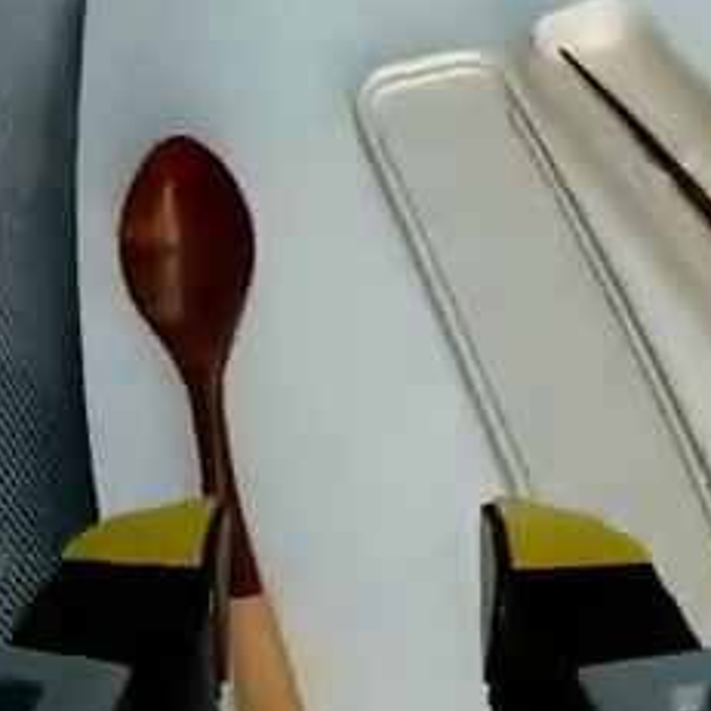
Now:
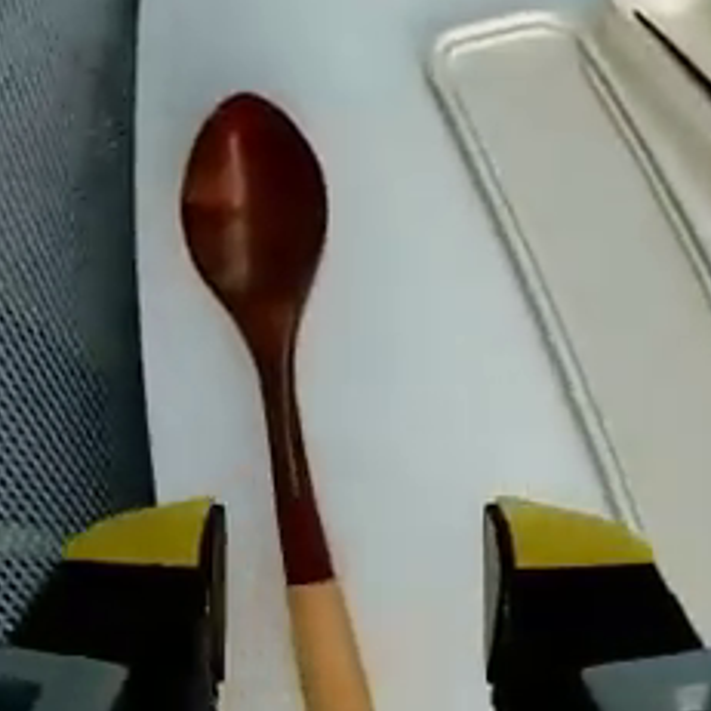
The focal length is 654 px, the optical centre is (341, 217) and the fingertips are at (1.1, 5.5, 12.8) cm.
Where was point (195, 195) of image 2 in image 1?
[132, 233]
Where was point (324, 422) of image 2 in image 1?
[251, 449]
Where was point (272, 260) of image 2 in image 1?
[203, 297]
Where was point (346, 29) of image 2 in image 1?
[279, 68]
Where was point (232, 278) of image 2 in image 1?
[166, 313]
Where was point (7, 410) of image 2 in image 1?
out of view
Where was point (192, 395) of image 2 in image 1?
[130, 423]
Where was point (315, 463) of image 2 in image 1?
[244, 486]
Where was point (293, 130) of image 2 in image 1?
[225, 172]
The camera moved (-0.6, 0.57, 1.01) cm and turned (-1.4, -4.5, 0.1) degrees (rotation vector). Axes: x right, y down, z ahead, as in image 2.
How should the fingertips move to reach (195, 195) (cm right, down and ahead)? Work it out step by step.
In image 1: (132, 233)
Lens distortion: too large to triangulate
Depth by eye: about 17.8 cm
Right of the camera = (x - centre x) * depth / focal length = (195 - 341) * 17.8 / 654 = -4.0 cm
Down from the camera = (y - centre y) * depth / focal length = (195 - 217) * 17.8 / 654 = -0.6 cm
Offset = (right, down, depth) - fingertips = (-4.0, -0.6, 17.8) - (1.1, 5.5, 12.8) = (-5.1, -6.1, 5.0) cm
Would the fingertips close on that exact spot? no
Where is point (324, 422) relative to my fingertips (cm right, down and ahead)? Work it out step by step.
In image 1: (251, 449)
Lens distortion: too large to triangulate
Depth by eye: about 15.8 cm
Right of the camera = (x - centre x) * depth / focal length = (324 - 341) * 15.8 / 654 = -0.4 cm
Down from the camera = (y - centre y) * depth / focal length = (422 - 217) * 15.8 / 654 = 5.0 cm
Offset = (right, down, depth) - fingertips = (-0.4, 5.0, 15.8) - (1.1, 5.5, 12.8) = (-1.5, -0.5, 3.0) cm
Would the fingertips close on that exact spot? no
